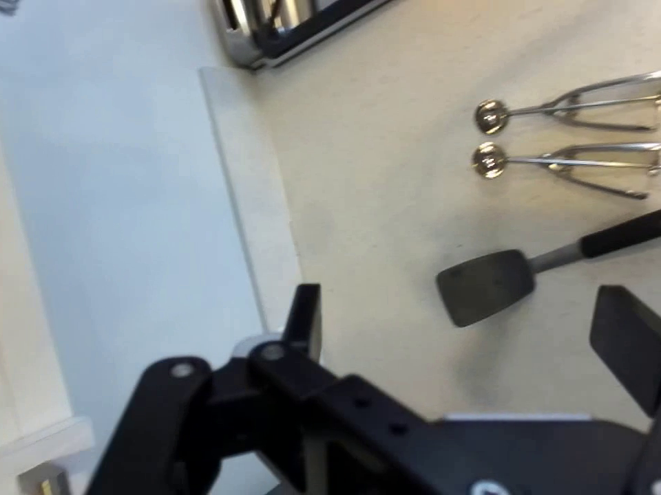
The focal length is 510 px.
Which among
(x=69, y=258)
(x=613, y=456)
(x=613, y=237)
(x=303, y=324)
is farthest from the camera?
(x=69, y=258)

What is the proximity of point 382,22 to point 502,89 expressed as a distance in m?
0.215

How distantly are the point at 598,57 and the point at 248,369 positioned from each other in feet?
1.866

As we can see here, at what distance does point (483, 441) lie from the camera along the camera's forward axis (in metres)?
0.089

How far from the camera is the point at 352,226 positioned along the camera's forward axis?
0.832 metres

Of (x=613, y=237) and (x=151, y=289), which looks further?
(x=151, y=289)

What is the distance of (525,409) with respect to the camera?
687mm

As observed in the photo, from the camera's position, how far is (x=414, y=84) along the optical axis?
27.52 inches

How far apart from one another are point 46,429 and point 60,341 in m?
0.357

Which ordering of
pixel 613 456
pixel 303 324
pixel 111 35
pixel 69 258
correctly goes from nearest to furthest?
pixel 613 456 → pixel 303 324 → pixel 69 258 → pixel 111 35

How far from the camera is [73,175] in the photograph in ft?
2.405

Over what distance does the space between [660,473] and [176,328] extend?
77.4cm

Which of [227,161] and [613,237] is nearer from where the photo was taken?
[613,237]

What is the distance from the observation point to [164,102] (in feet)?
2.877

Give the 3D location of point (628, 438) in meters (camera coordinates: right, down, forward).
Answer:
(0.054, 0.035, 0.089)

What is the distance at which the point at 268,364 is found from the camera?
4.43 inches

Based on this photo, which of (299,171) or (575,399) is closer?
(575,399)

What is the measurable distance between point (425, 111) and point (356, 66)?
143 mm

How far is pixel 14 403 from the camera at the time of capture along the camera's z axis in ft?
1.072

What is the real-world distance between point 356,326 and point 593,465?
790 mm

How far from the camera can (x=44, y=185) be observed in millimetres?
697

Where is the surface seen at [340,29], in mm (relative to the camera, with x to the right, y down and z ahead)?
(16, -341, 793)

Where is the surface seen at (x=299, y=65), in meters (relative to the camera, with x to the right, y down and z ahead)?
(-0.052, -0.305, 0.851)
